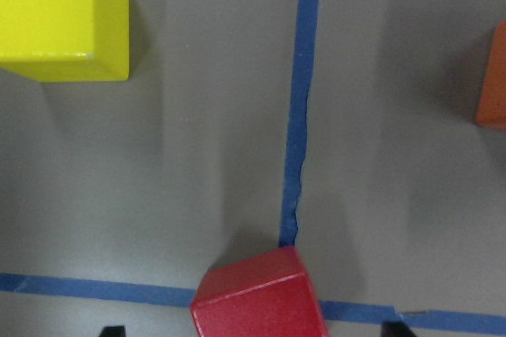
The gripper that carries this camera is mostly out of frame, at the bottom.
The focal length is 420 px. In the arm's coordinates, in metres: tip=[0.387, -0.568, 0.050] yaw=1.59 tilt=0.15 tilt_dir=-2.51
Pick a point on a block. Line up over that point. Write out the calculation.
Block: pixel (264, 327)
Going straight down, the gripper lands at: (250, 328)
Offset right in the picture ~ 0.005 m
Offset up in the picture ~ 0.000 m
Picture right, in the arm's axes = (cos(yaw), sin(yaw)) = (cos(1.59), sin(1.59)) = (-0.019, 1.000)
Picture up, in the arm's axes = (-sin(yaw), cos(yaw)) = (-1.000, -0.019)
Move = offset right * picture right + offset up * picture up = 0.005 * (-0.019, 1.000) + 0.000 * (-1.000, -0.019) = (0.000, 0.005) m
New position = tip + move = (0.387, -0.568) + (0.000, 0.005) = (0.387, -0.563) m
Length of the move = sqrt(0.000**2 + 0.005**2) = 0.005 m
Lined up to begin with (within 0.02 m)? 0.005 < 0.02, so yes
